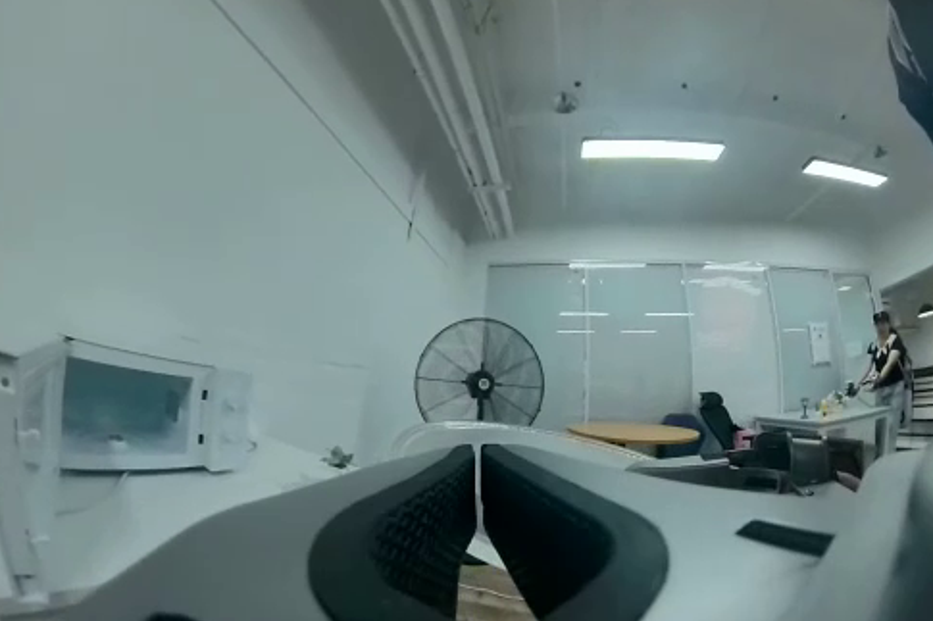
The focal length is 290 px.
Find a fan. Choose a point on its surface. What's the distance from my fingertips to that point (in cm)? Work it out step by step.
Where the fingertips would meet: pixel (489, 444), depth ≈ 11.0 cm
Fan: pixel (479, 370), depth ≈ 164.4 cm
Forward = object depth - fingertip depth = 164.4 - 11.0 = 153.4 cm
Right of the fingertips ≈ 5.4 cm
Down from the fingertips ≈ 28.7 cm
Total distance = √(forward² + right² + down²) = √(153.4² + 5.4² + 28.7²) = 156.2 cm
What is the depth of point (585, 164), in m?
2.743
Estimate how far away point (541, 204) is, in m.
2.996
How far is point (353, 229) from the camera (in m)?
1.397
